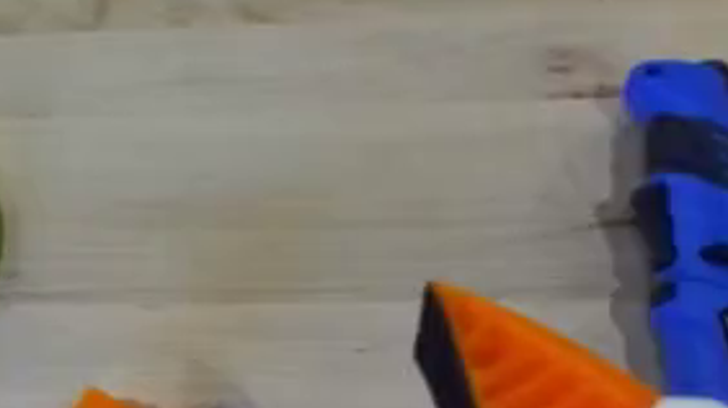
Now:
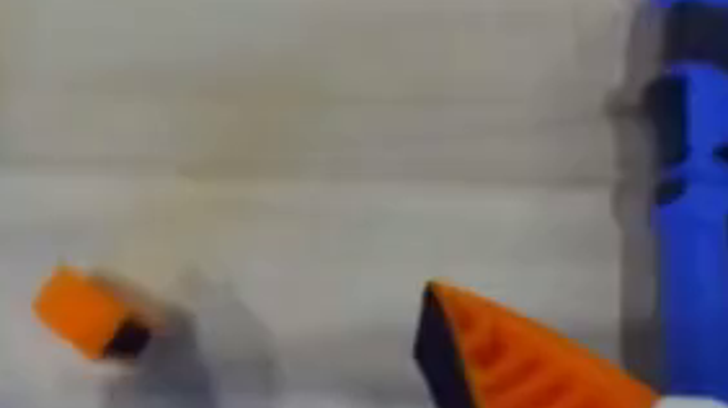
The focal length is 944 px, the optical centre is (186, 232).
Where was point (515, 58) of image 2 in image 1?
[507, 177]
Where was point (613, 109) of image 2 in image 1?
[604, 221]
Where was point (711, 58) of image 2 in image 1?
[688, 166]
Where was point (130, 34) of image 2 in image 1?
[149, 171]
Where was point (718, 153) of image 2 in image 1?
[704, 254]
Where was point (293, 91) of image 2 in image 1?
[301, 216]
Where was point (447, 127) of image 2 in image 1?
[449, 244]
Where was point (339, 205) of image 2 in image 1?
[350, 321]
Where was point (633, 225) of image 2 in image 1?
[634, 330]
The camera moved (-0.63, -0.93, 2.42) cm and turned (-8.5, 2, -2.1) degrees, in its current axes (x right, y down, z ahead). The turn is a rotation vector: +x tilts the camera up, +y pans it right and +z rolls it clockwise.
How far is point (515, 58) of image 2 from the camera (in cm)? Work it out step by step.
Match in image 1: (507, 177)
Lens distortion: small
With the camera's turn undone = (507, 177) rotated by (8.5, -2, 2.1) degrees = (481, 47)
Parallax in x = 481 - 515 = -34 px
Pixels from centre = 481 - 186 = 295 px
Depth = (focal length * move right - pixels from centre * move ahead) / parallax = (944 * (-0.63) - 295 * 2.42) / (-34) = (-594.72 - 713.9) / (-34) = -1308.62 / (-34) = 38.5 cm
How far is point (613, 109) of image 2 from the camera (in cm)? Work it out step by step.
Match in image 1: (604, 221)
Lens distortion: small
With the camera's turn undone = (604, 221) rotated by (8.5, -2, 2.1) degrees = (572, 96)
Parallax in x = 572 - 613 = -41 px
Pixels from centre = 572 - 186 = 386 px
Depth = (focal length * move right - pixels from centre * move ahead) / parallax = (944 * (-0.63) - 386 * 2.42) / (-41) = (-594.72 - 934.12) / (-41) = -1528.84 / (-41) = 37.3 cm
